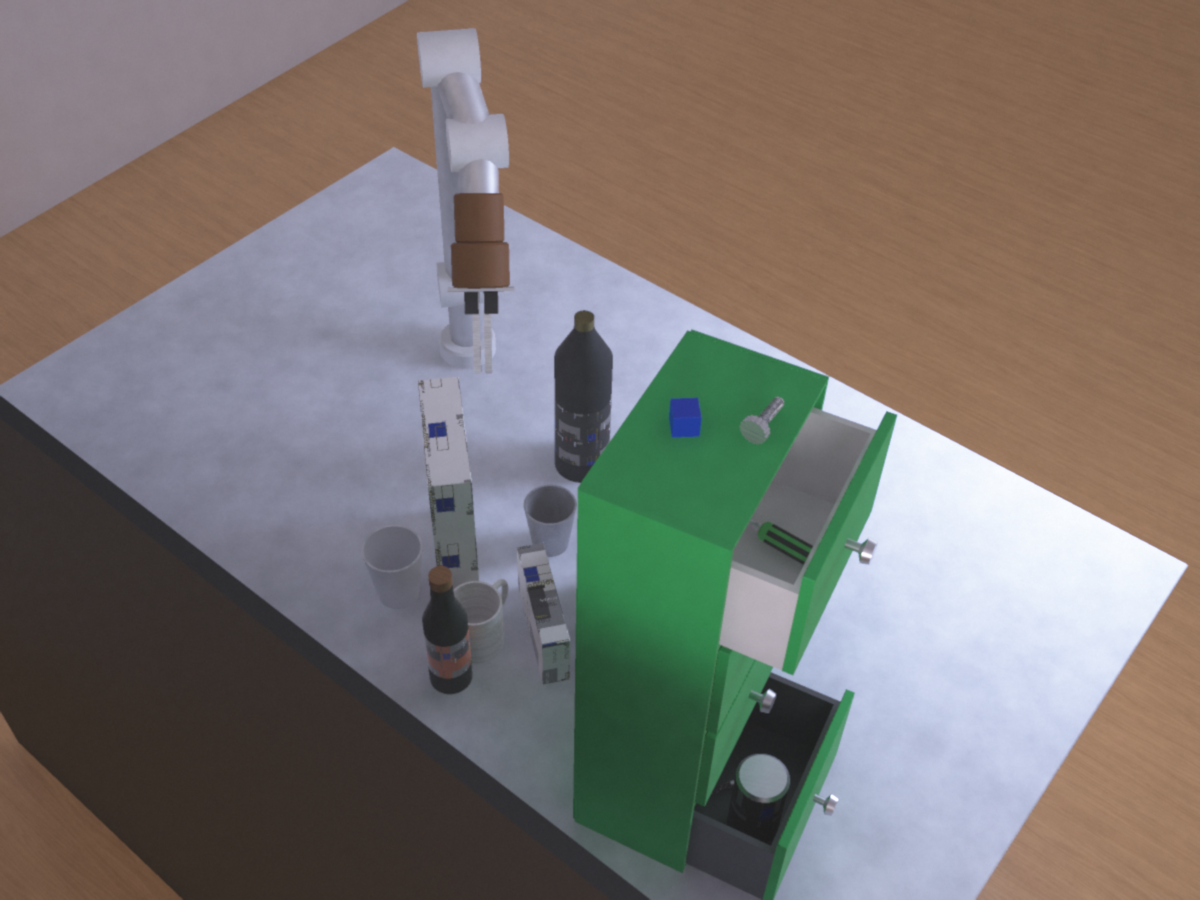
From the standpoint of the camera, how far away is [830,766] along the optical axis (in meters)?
1.719

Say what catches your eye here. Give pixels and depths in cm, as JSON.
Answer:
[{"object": "box", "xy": [449, 478], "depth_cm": 170.5}, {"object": "block", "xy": [685, 417], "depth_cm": 124.2}]

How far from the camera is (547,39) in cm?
465.4

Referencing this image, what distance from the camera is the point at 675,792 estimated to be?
150.7 cm

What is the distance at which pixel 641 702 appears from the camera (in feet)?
4.626

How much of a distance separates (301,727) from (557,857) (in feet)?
1.222

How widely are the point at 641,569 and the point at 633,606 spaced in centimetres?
6.3

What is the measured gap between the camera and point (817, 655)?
1.866 m

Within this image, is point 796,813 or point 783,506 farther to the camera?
point 796,813

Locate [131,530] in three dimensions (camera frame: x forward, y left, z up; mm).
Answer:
(1299, 466, -80)

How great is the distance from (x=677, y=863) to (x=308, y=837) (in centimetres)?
45.2

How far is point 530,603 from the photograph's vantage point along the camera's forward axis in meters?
1.809

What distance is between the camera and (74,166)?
12.870ft

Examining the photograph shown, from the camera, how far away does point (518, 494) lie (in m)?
2.062

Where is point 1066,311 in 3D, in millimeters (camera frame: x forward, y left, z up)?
(3696, -1321, 392)

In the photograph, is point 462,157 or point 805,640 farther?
point 462,157

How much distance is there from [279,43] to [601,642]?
357.0 cm

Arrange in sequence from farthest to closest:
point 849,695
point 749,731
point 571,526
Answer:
point 571,526
point 749,731
point 849,695
